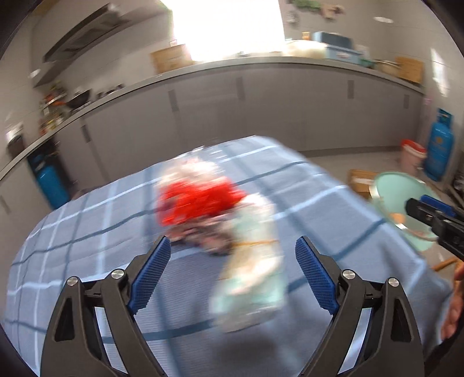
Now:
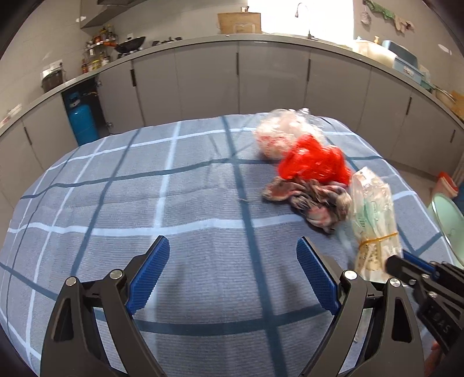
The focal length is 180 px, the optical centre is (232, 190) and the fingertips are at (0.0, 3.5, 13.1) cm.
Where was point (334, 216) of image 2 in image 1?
[224, 241]
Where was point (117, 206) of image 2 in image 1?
[77, 262]
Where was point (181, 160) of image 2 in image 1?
[115, 218]
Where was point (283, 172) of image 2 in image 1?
[170, 219]
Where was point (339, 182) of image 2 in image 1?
[229, 208]
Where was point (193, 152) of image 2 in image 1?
[122, 210]
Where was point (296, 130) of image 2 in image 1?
[189, 172]
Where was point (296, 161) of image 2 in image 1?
[177, 207]
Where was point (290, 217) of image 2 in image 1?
[188, 251]
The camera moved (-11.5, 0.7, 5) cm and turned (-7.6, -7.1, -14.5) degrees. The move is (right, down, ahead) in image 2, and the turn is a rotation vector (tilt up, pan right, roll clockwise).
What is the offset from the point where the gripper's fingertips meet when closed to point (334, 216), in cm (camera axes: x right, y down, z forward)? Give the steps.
In image 1: (224, 241)
Lens distortion: too large to triangulate
Depth ~ 16.7 cm
Right of the camera ~ 10.9 cm
Down from the camera ~ 2.7 cm
From the fingertips = (right, down, depth) - fingertips = (10.9, 2.7, 16.7) - (0.0, 3.5, 13.1) = (10.9, -0.8, 3.6) cm
Between the fingers? no
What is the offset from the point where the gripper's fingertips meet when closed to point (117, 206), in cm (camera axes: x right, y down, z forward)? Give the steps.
In image 1: (77, 262)
Lens distortion: too large to triangulate
Depth ~ 20.6 cm
Right of the camera ~ -15.5 cm
Down from the camera ~ 2.1 cm
From the fingertips = (right, down, depth) - fingertips = (-15.5, 2.1, 20.6) - (0.0, 3.5, 13.1) = (-15.5, -1.4, 7.5) cm
Between the fingers? no
